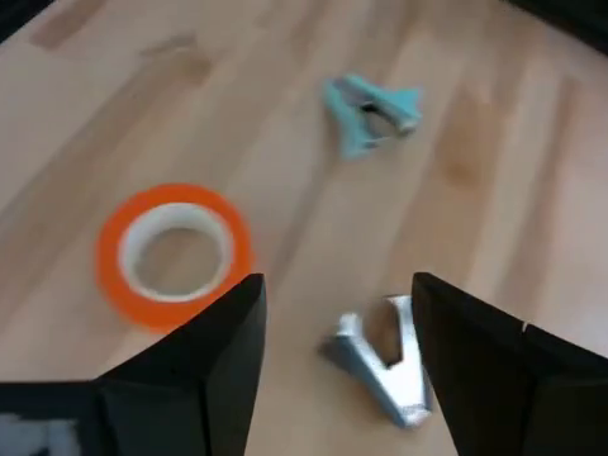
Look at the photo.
The Euclidean distance from the teal staple remover at x=369, y=107 to the orange-red tape roll at x=172, y=253 measures 0.133 metres.
Of the teal staple remover at x=369, y=107 and the surface at x=465, y=397, the one nearer the lens is the surface at x=465, y=397.
The silver staple remover at x=378, y=365 appears at a camera distance of 0.179 metres.
Looking through the camera, the orange-red tape roll at x=172, y=253 is about 0.190 metres away.
Looking through the camera, the surface at x=22, y=250 is about 0.176 metres away.
The vector from the silver staple remover at x=378, y=365 to the surface at x=22, y=250 has a length of 0.161 metres.
The surface at x=417, y=326 sits 0.102 metres from the camera.
